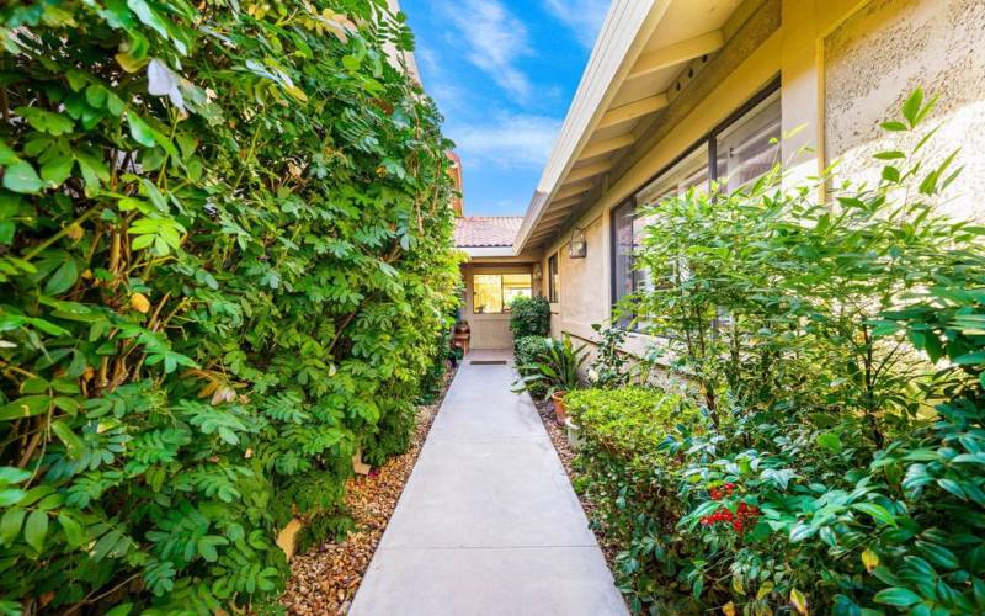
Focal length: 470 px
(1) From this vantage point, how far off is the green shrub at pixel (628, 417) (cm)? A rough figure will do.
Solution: 327cm
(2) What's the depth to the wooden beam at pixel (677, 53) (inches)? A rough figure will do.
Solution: 123in
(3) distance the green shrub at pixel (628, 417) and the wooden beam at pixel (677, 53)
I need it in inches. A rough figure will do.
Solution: 98in
